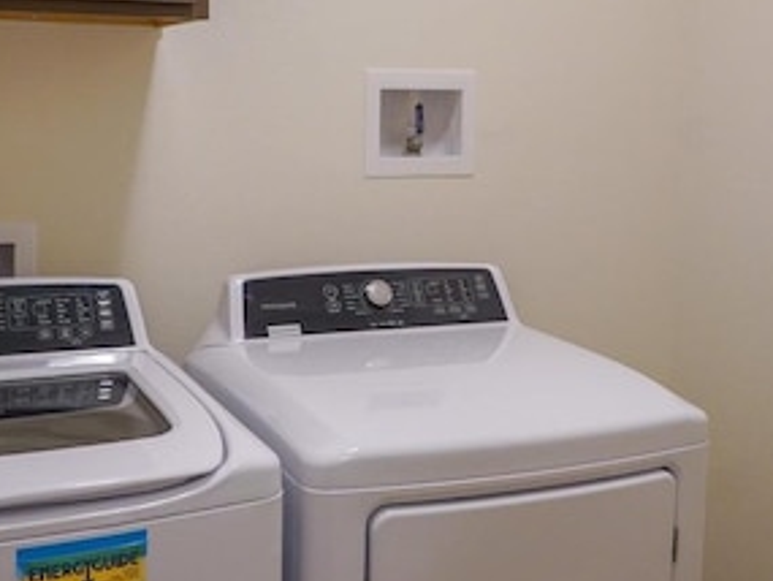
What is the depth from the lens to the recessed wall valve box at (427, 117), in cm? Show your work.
Edge pixels: (366, 123), (474, 123)
Real size parallel to the image plane ≈ 21.5 cm
Size in the image = 474 - 366 = 108 px
Focal length ≈ 1090 px
Distance = focal length · real size / size in the image = 1090 · 21.5 / 108 = 217.0 cm
